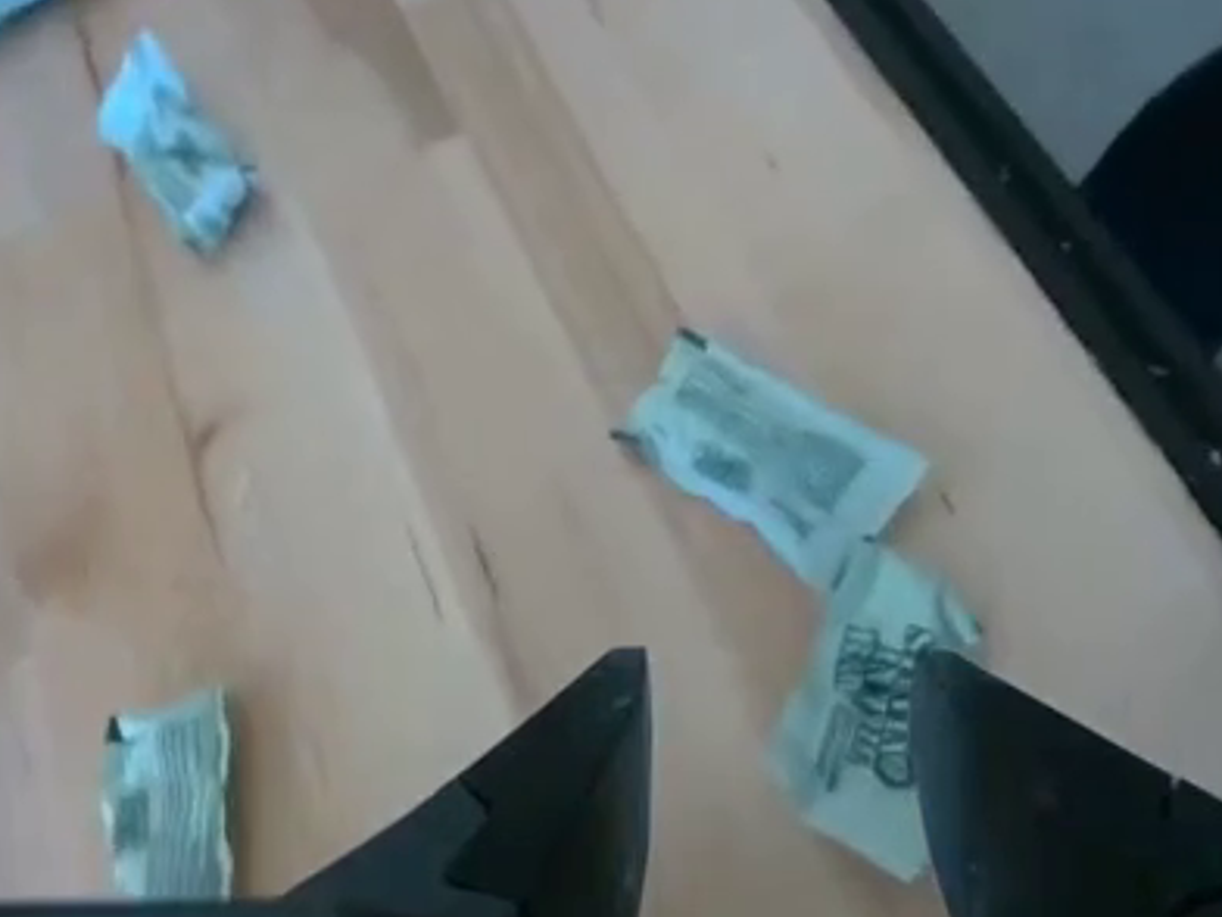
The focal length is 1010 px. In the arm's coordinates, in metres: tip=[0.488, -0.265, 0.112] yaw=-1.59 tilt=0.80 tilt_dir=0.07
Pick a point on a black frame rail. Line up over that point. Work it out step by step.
Black frame rail: at (1055, 229)
Spot straight below the gripper: (794, 822)
Offset right in the image ≈ 0.064 m
Offset up in the image ≈ 0.124 m
Image right, in the arm's axes = (cos(yaw), sin(yaw)) = (cos(-1.59), sin(-1.59)) = (-0.019, -1.000)
Image up, in the arm's axes = (-sin(yaw), cos(yaw)) = (1.000, -0.019)
Move = offset right · image right + offset up · image up = 0.064 · (-0.019, -1.000) + 0.124 · (1.000, -0.019) = (0.123, -0.066) m
Target = tip + move = (0.488, -0.265) + (0.123, -0.066) = (0.611, -0.331) m
Length of the move = √(0.123² + (-0.066)²) = 0.140 m
Already lined up (within 0.02 m)? 0.140 ≥ 0.02, so no
